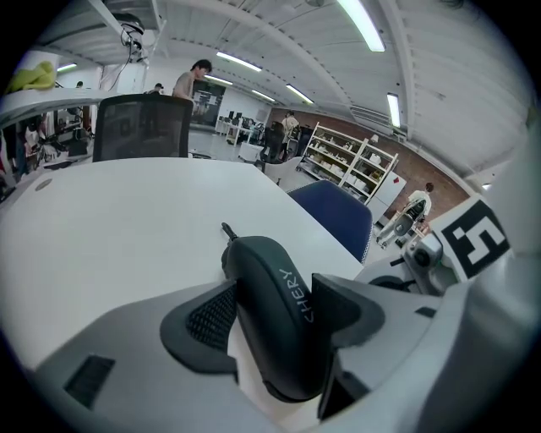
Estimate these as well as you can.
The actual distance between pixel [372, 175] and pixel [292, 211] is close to 4.21 m.
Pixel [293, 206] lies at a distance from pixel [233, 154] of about 3.78 m.
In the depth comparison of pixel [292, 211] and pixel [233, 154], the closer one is pixel [292, 211].
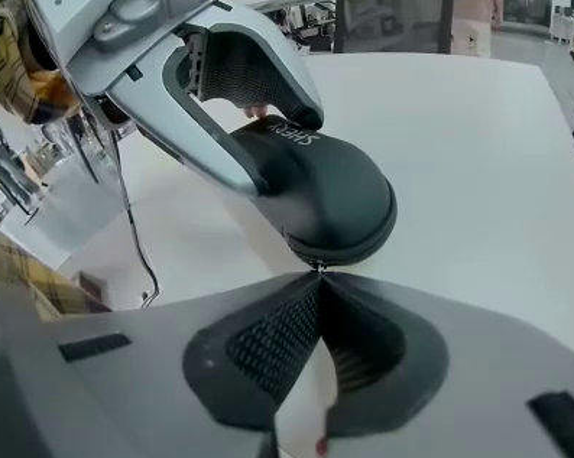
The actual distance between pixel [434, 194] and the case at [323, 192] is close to 0.11 m.
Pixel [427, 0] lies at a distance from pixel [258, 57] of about 0.82 m.
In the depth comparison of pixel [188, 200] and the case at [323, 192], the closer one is the case at [323, 192].
